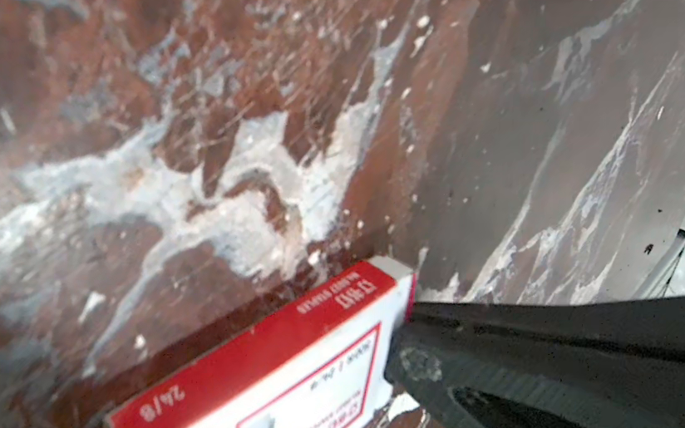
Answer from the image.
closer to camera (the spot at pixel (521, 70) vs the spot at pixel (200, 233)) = spot at pixel (200, 233)
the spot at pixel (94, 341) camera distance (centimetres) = 7.8
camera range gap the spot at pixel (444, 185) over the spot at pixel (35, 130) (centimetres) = 9.9
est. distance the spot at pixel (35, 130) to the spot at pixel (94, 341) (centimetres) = 3.4
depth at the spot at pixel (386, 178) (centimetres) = 13.2
